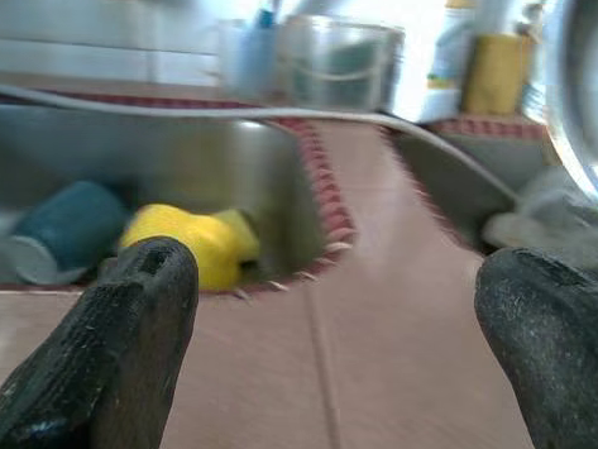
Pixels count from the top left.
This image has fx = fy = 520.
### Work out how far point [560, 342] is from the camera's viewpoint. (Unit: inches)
2.9 in

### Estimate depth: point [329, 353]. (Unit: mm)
227 mm

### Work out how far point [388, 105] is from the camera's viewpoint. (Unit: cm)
55.7 cm

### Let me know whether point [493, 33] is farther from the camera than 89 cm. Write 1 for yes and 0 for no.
0

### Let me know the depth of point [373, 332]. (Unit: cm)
24.3 cm

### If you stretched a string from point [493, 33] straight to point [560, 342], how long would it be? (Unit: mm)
617 mm

